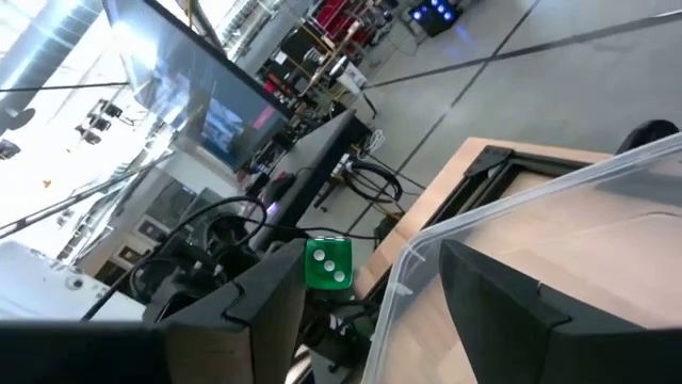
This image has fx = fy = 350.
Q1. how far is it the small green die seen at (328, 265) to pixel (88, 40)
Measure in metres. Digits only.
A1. 4.26

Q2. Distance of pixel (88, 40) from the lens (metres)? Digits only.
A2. 3.28

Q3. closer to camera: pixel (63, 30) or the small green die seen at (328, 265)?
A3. small green die seen at (328, 265)

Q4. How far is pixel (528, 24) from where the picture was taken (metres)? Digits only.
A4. 2.67

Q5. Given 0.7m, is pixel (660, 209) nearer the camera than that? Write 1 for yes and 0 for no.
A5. 1

